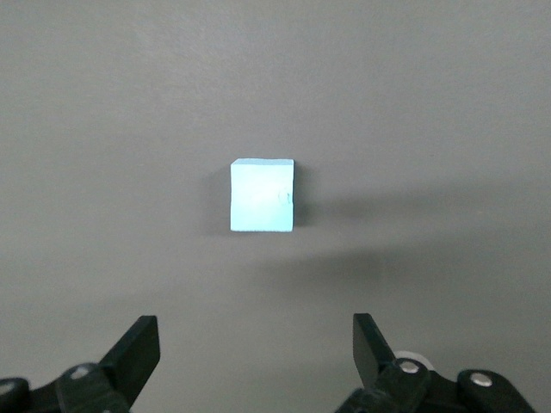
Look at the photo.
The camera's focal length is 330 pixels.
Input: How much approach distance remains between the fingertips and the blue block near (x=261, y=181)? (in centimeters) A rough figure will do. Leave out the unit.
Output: 14
